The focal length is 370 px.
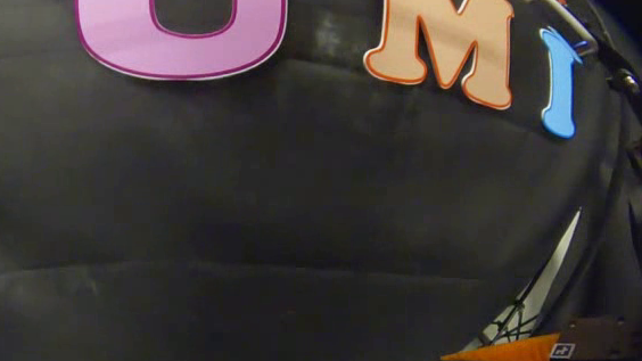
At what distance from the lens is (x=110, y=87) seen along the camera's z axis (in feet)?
1.165

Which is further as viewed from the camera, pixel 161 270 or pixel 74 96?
pixel 161 270

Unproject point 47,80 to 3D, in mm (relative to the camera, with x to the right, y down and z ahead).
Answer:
(-283, -155, 319)

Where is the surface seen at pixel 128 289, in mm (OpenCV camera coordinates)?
(-260, 166, 421)

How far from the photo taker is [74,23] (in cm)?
31.9

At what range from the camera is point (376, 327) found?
642 mm

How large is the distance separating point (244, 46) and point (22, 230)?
0.385 m

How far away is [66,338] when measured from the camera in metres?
0.397

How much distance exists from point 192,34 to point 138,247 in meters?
0.316

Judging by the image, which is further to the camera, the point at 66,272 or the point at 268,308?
the point at 268,308

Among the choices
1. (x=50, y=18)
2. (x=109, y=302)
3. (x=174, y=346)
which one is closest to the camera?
(x=50, y=18)

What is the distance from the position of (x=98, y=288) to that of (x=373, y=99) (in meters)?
0.480

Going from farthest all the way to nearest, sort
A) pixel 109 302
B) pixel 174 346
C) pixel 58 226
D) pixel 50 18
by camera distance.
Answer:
pixel 174 346 → pixel 109 302 → pixel 58 226 → pixel 50 18

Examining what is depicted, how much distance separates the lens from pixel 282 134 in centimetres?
45.3

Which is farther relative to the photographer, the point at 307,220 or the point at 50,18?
the point at 307,220

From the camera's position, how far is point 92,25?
0.330 metres

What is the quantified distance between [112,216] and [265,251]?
0.707ft

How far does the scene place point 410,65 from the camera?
0.486m

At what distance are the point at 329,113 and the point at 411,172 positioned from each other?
16.7 centimetres

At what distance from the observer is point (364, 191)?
0.528m

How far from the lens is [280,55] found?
0.425 meters

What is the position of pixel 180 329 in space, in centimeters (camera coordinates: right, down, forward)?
(-20.6, 25.6, 47.6)

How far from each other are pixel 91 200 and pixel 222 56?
0.841 feet
